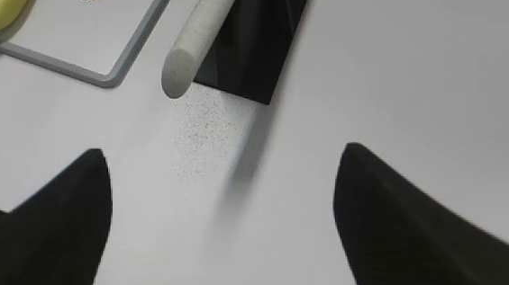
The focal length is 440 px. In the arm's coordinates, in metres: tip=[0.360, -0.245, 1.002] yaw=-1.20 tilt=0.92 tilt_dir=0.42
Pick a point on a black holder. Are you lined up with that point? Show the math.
Black holder: at (268, 26)
Where the gripper would land if it went straight down: (243, 274)
Offset right in the picture: about 0.032 m
Offset up in the picture: about 0.215 m
Picture right, in the arm's axes = (cos(yaw), sin(yaw)) = (cos(-1.20), sin(-1.20)) = (0.362, -0.932)
Picture up, in the arm's axes = (-sin(yaw), cos(yaw)) = (0.932, 0.362)
Move = offset right * picture right + offset up * picture up = 0.032 * (0.362, -0.932) + 0.215 * (0.932, 0.362) = (0.212, 0.048) m
Target = tip + move = (0.360, -0.245) + (0.212, 0.048) = (0.572, -0.197) m
Length of the move = sqrt(0.212^2 + 0.048^2) = 0.217 m
Lined up (within 0.02 m)? 0.217 >= 0.02, so no
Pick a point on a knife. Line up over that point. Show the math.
Knife: at (211, 13)
Where the gripper would land if it went straight down: (243, 274)
Offset right in the picture: about -0.011 m
Offset up in the picture: about 0.127 m
Picture right, in the arm's axes = (cos(yaw), sin(yaw)) = (cos(-1.20), sin(-1.20)) = (0.362, -0.932)
Picture up, in the arm's axes = (-sin(yaw), cos(yaw)) = (0.932, 0.362)
Move = offset right * picture right + offset up * picture up = -0.011 * (0.362, -0.932) + 0.127 * (0.932, 0.362) = (0.114, 0.056) m
Target = tip + move = (0.360, -0.245) + (0.114, 0.056) = (0.474, -0.189) m
Length of the move = sqrt(0.114^2 + 0.056^2) = 0.127 m
Lined up to begin with (within 0.02 m)? 0.127 >= 0.02, so no
